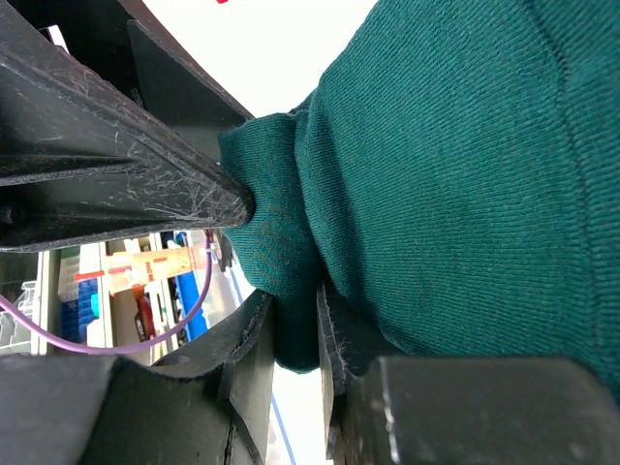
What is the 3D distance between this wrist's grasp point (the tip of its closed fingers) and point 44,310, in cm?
287.0

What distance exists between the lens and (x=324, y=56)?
0.379 feet

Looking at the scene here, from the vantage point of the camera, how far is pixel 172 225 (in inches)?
5.07

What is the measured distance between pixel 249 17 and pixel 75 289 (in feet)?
9.71

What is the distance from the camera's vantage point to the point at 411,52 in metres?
0.07

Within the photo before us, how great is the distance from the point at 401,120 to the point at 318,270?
0.201ft

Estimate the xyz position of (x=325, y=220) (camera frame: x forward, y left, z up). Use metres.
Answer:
(0.108, -0.004, 0.004)

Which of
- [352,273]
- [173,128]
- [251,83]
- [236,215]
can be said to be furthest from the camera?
[251,83]

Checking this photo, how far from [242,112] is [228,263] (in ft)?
0.94

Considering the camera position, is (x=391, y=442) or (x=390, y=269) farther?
(x=390, y=269)

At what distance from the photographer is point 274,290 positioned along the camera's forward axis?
0.413 ft

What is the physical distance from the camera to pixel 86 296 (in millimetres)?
2584

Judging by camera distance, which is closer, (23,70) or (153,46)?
(23,70)

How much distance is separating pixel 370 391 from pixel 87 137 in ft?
0.37

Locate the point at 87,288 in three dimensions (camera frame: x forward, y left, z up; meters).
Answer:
(2.616, 1.545, -0.365)

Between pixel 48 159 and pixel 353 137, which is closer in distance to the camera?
pixel 353 137

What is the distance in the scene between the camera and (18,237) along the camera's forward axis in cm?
12.2

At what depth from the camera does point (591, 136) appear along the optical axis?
0.144 ft

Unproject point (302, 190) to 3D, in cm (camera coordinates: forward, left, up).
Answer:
(12.0, 0.3, 1.4)

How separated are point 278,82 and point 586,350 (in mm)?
138

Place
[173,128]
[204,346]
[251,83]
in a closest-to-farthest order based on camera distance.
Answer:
[204,346] → [173,128] → [251,83]

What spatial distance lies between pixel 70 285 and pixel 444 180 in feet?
10.14

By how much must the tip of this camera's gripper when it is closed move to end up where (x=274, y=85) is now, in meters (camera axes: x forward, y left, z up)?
(0.009, 0.010, 0.081)

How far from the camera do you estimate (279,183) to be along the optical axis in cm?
12.1

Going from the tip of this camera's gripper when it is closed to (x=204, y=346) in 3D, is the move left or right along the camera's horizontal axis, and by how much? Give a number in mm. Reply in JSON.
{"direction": "left", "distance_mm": 18}

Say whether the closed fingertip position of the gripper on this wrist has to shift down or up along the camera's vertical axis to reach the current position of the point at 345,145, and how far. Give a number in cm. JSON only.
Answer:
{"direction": "up", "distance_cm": 4.2}

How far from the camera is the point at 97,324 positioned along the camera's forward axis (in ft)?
7.87
